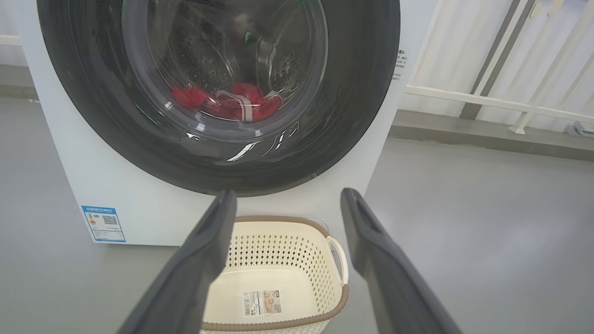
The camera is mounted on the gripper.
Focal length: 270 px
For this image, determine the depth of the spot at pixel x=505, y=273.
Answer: Roughly 77.3 cm
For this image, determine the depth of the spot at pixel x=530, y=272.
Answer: Roughly 78.5 cm
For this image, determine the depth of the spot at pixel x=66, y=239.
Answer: Roughly 62.9 cm
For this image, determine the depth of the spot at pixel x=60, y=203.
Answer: Roughly 71.8 cm
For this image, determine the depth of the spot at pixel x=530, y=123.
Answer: Roughly 170.9 cm
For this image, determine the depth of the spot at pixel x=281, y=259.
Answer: Roughly 65.1 cm
